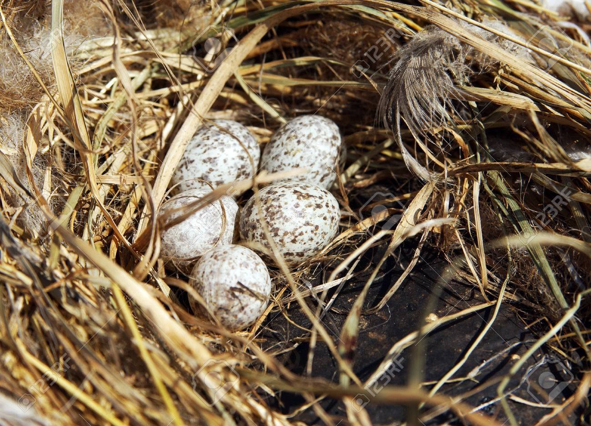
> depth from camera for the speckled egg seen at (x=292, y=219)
about 118 mm
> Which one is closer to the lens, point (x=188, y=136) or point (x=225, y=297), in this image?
point (x=225, y=297)
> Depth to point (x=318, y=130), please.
about 131 mm
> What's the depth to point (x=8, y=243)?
about 100 mm
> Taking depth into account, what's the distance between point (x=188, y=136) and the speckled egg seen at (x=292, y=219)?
about 32 mm
